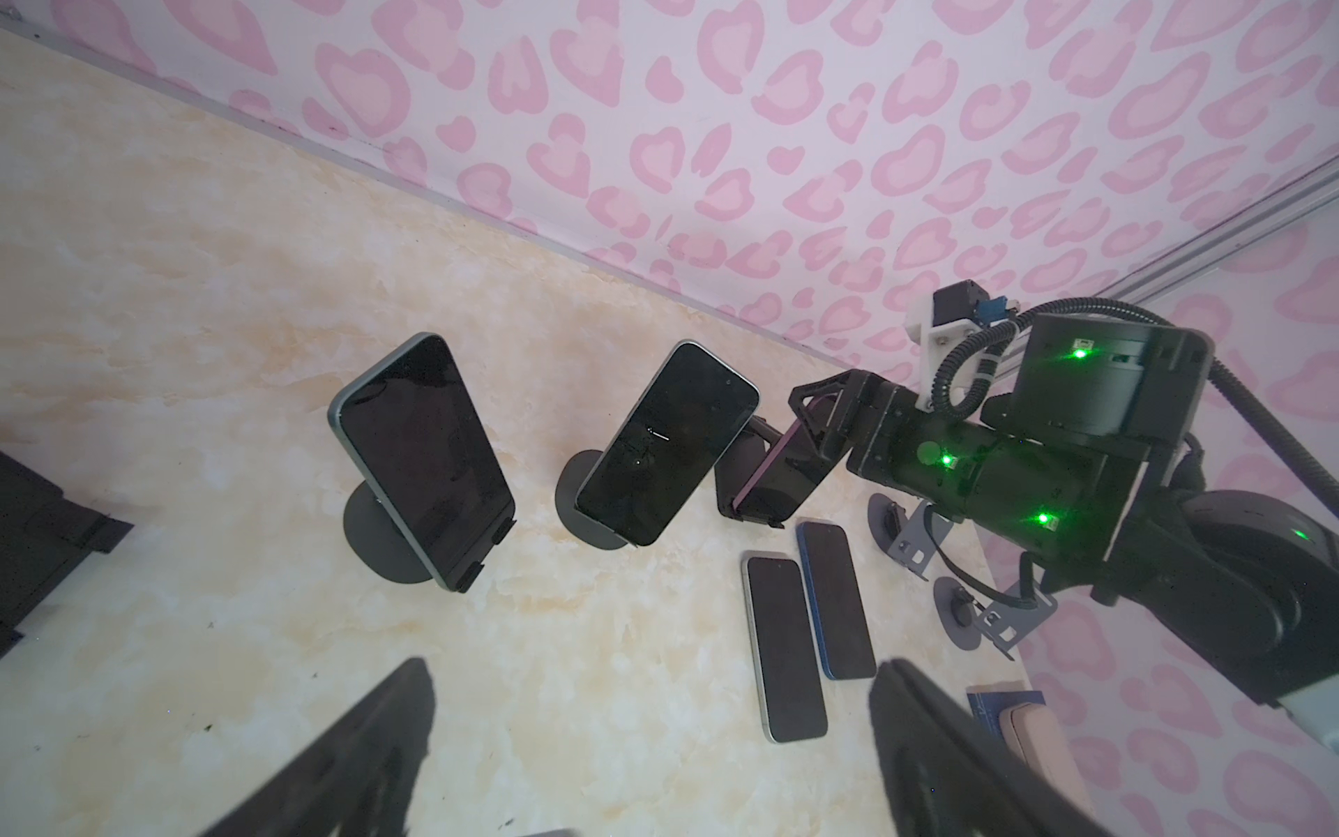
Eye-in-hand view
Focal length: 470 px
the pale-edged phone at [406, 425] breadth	71 millimetres
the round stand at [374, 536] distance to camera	317 millimetres
